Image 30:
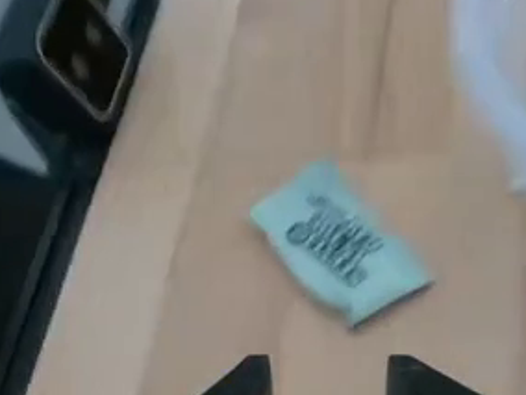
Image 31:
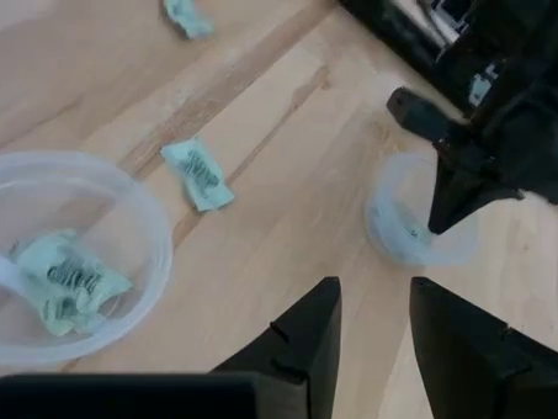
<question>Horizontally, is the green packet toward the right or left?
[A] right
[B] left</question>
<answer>[B]</answer>
